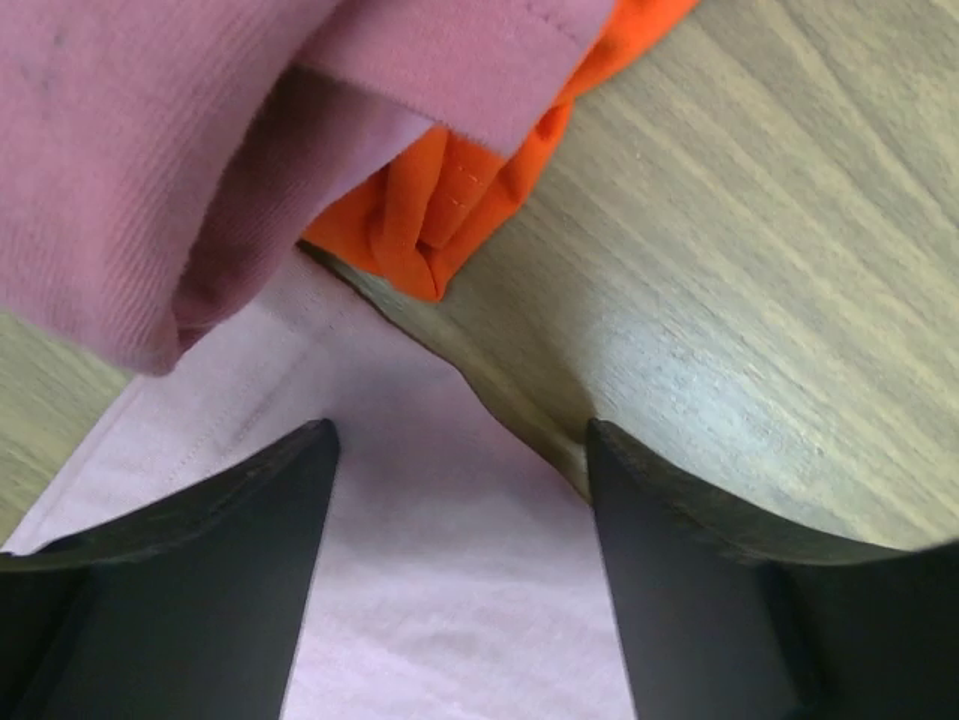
Forward distance along the tool axis, fingertips to the cloth at <421, 216>?
Answer:
Close to 0.6in.
